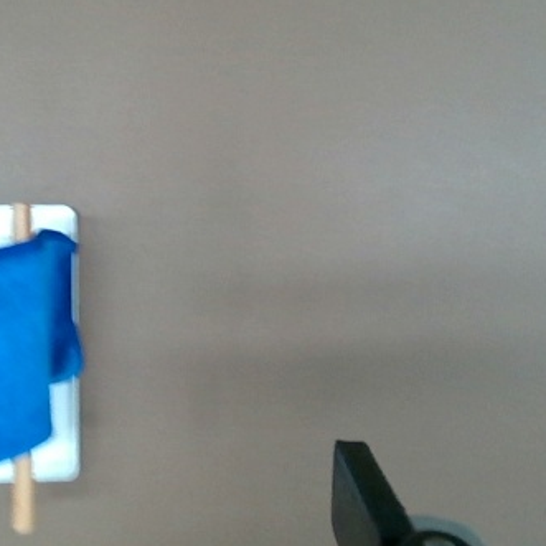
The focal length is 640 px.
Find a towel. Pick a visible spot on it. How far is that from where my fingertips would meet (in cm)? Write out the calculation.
Where the fingertips would meet: at (144, 479), depth: about 16.4 cm
Towel: at (9, 342), depth: about 44.0 cm
Ahead = object depth - fingertip depth = 44.0 - 16.4 = 27.6 cm
Right of the fingertips: about -11.1 cm
Down from the fingertips: about 0.9 cm
Total distance = sqrt(ahead^2 + right^2 + down^2) = sqrt(27.6^2 + (-11.1)^2 + 0.9^2) = 29.8 cm
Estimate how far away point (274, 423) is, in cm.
58.1
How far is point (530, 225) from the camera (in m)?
0.602
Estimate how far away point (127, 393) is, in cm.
57.0
